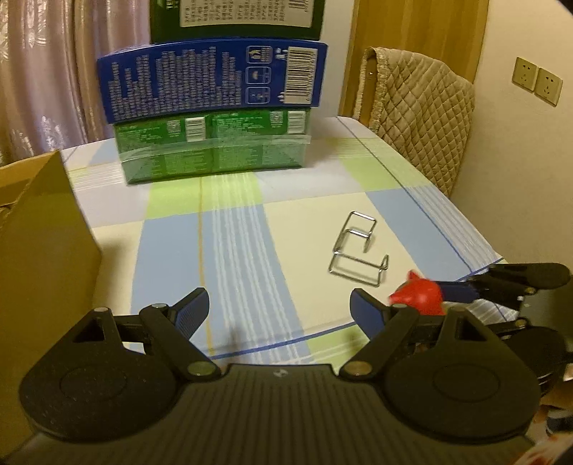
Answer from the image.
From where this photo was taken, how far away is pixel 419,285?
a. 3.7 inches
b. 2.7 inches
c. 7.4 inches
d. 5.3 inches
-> c
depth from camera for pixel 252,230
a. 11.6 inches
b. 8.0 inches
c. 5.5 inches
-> a
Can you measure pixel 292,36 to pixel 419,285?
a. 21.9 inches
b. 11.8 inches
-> b
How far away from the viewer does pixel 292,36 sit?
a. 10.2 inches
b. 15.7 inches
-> a
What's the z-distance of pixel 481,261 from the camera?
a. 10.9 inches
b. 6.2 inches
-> a
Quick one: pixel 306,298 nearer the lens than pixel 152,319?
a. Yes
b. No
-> b
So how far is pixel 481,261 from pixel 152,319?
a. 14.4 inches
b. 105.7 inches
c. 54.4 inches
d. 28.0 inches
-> a
